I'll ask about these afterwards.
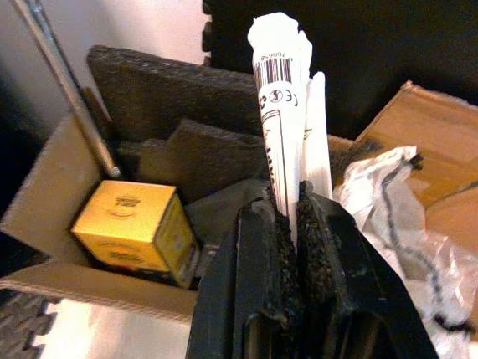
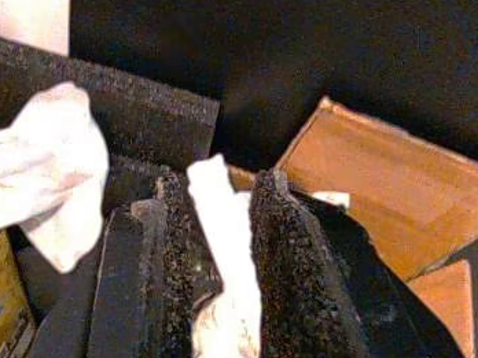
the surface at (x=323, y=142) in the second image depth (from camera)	0.381 metres.
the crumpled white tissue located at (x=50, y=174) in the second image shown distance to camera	0.385 metres.
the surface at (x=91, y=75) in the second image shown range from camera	0.372 metres.
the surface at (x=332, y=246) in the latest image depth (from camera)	0.079 metres.
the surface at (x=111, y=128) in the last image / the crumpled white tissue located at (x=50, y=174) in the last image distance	0.056 metres.
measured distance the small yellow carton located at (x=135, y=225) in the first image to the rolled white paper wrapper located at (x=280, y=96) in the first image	0.315 metres.
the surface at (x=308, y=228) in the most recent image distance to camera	0.082 metres.
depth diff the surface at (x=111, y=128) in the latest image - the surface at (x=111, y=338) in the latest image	0.329 metres.
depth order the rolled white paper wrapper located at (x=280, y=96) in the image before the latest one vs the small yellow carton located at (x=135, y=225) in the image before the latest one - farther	The small yellow carton.
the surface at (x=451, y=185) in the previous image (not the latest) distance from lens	0.388 metres.
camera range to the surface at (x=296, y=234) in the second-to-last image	0.088 metres.
